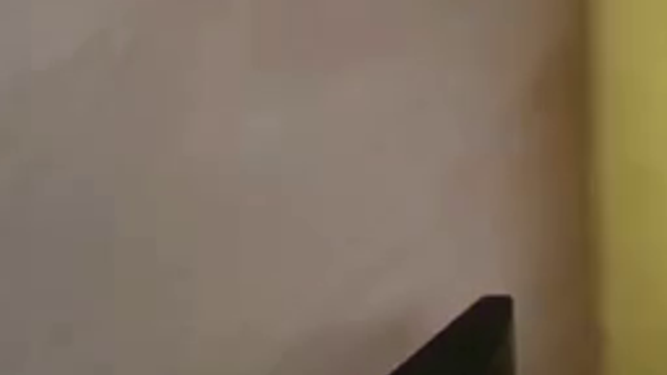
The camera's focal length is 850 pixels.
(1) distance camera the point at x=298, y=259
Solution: The depth is 122 millimeters.
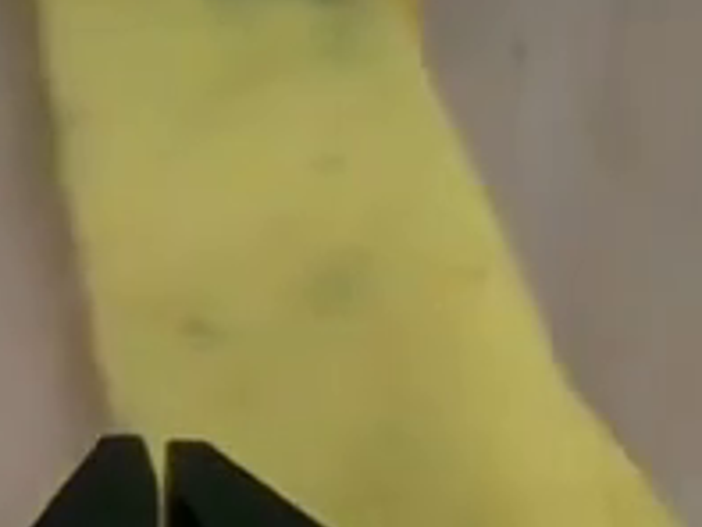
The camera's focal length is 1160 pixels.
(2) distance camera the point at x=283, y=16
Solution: The depth is 198 millimeters.
